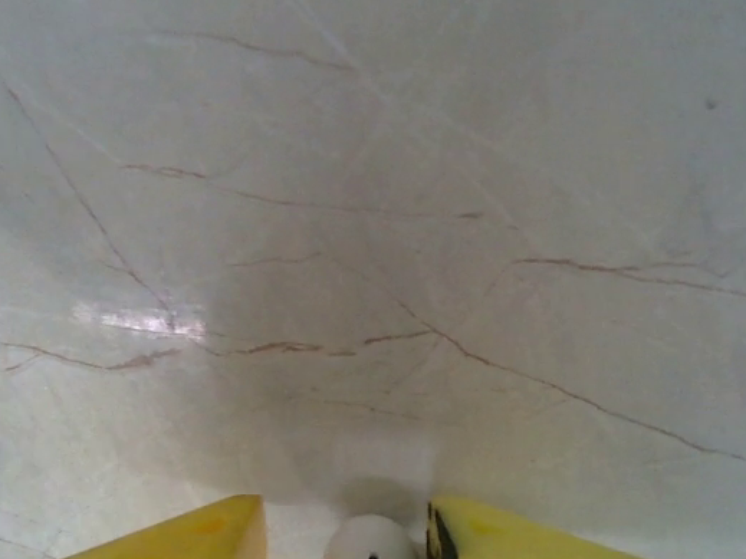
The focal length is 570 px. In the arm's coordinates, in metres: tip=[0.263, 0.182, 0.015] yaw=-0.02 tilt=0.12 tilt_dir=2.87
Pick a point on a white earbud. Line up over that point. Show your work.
White earbud: at (370, 555)
Going straight down, the gripper lands at: (345, 525)
Error right in the picture ≈ 0.004 m
Error up in the picture ≈ -0.001 m
Picture right, in the arm's axes = (cos(yaw), sin(yaw)) = (cos(-0.02), sin(-0.02)) = (1.000, -0.020)
Picture up, in the arm's axes = (-sin(yaw), cos(yaw)) = (0.020, 1.000)
Move = error right · picture right + error up · picture up = 0.004 · (1.000, -0.020) + (-0.001) · (0.020, 1.000) = (0.004, -0.001) m
Target = tip + move = (0.263, 0.182) + (0.004, -0.001) = (0.267, 0.181) m
Length of the move = √(0.004² + (-0.001)²) = 0.004 m
Lined up to begin with (within 0.02 m)? 0.004 < 0.02, so yes
